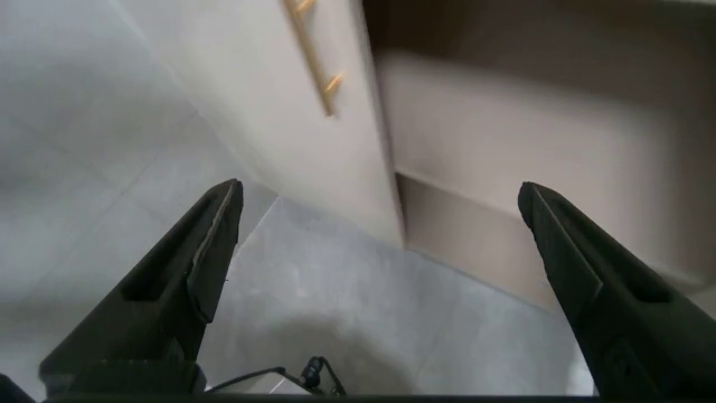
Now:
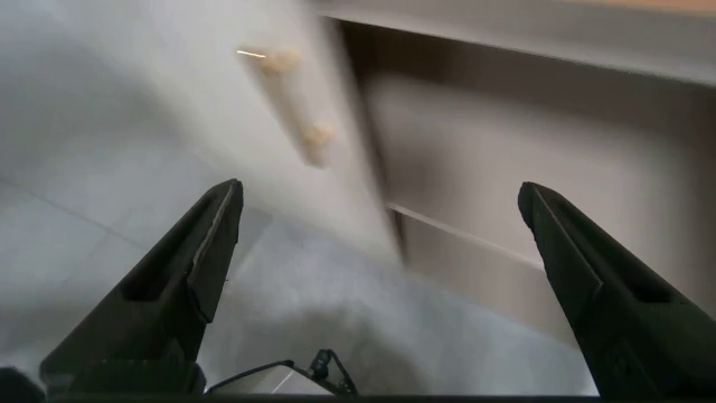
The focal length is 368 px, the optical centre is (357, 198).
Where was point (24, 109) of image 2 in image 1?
[56, 67]
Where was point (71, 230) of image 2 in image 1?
[90, 190]
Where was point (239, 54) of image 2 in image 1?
[271, 2]
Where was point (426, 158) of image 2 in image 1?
[431, 128]
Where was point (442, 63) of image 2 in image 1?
[447, 43]
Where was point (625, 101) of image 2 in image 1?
[616, 79]
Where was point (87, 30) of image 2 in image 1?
out of view
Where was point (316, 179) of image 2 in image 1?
[328, 141]
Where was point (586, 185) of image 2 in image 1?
[579, 151]
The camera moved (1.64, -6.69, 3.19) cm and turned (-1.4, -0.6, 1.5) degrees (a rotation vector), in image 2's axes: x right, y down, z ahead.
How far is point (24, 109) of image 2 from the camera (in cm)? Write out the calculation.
Match in image 1: (56, 67)
Lens distortion: small
Corrected for the turn = (56, 67) rotated by (1.4, 0.6, -1.5) degrees = (56, 66)
Shift in y = 66 - 109 = -43 px
Pixels from centre = 66 - 198 = -132 px
Depth = (focal length × move down - pixels from centre × move ahead) / shift = (368 × (-6.69) - (-132) × 3.19) / (-43) = (-2461.92 - (-421.08)) / (-43) = -2040.84 / (-43) = 47.5 cm
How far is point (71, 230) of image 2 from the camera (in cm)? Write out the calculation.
Match in image 1: (90, 190)
Lens distortion: small
Corrected for the turn = (90, 190) rotated by (1.4, 0.6, -1.5) degrees = (95, 188)
Shift in y = 188 - 230 = -42 px
Pixels from centre = 188 - 198 = -10 px
Depth = (focal length × move down - pixels from centre × move ahead) / shift = (368 × (-6.69) - (-10) × 3.19) / (-42) = (-2461.92 - (-31.9)) / (-42) = -2430.02 / (-42) = 57.9 cm
